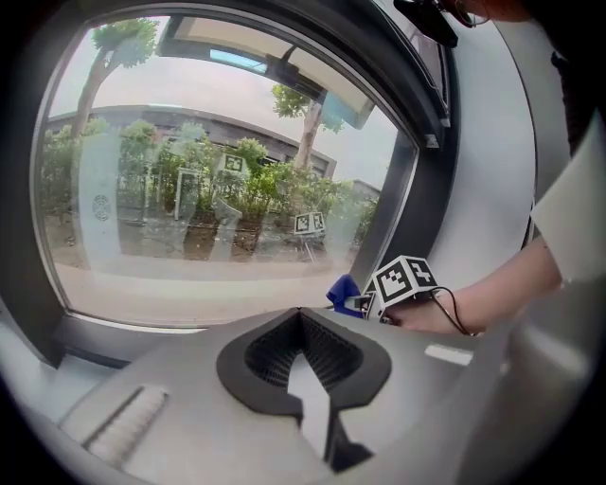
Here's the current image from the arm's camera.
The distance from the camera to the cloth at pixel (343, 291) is 32.3 cm.
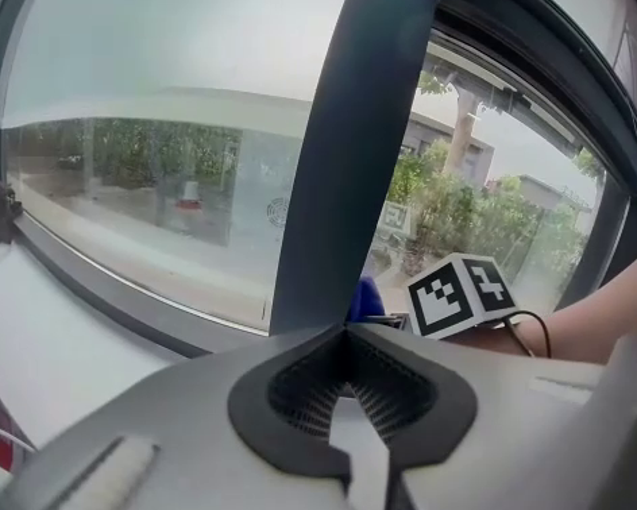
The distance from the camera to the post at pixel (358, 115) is 13.2 cm.
